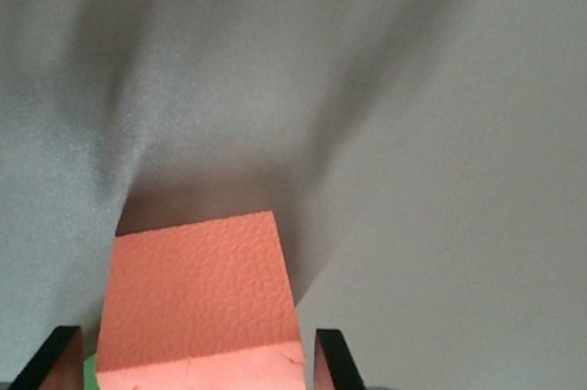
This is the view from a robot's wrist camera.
Tell me how far the end effector's fingertips are from the orange cube. Tell me briefly.
Answer: Around 0.9 in to the orange cube.
